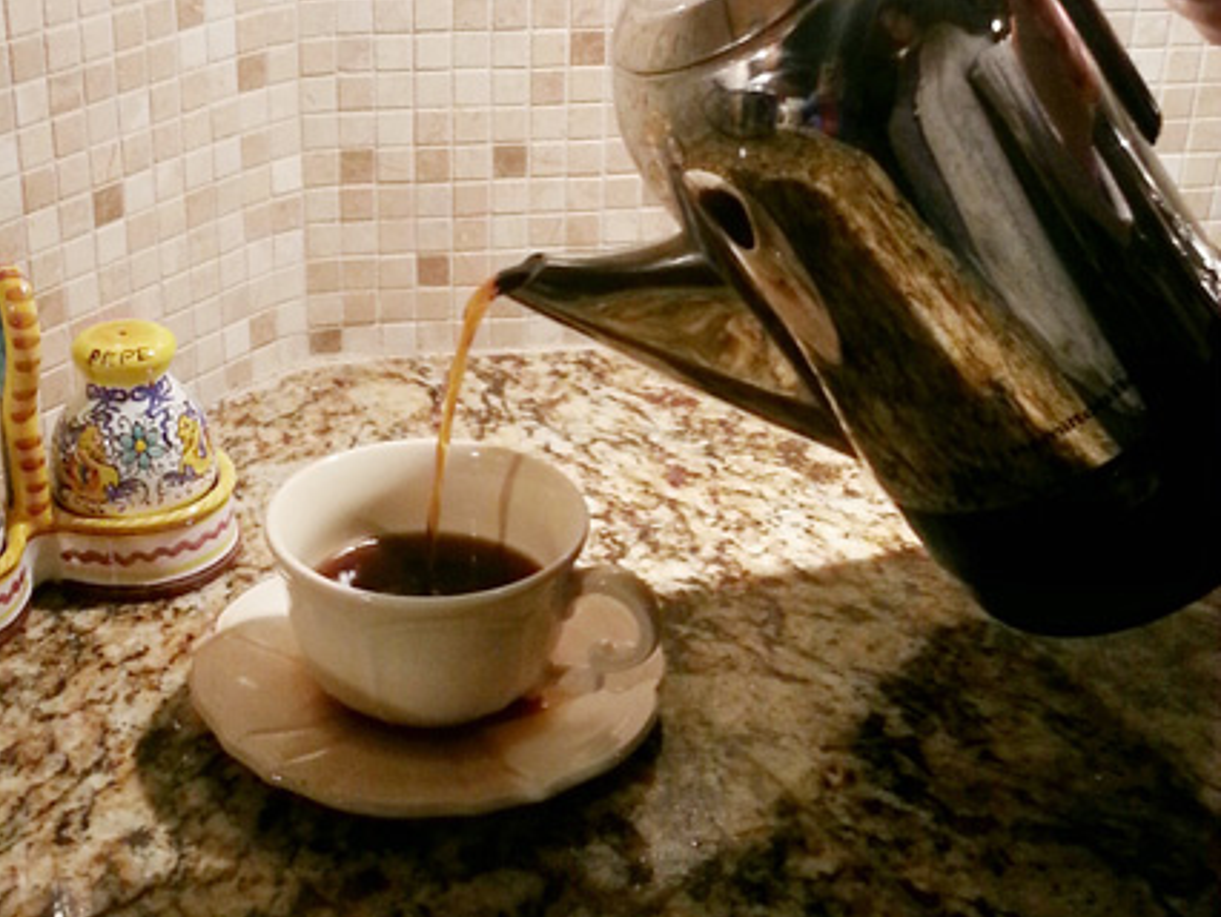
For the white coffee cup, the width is 9.5 cm.
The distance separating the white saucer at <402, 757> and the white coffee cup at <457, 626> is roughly 5.4 cm.
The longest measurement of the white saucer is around 15.0 cm.
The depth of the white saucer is 99.3 cm.
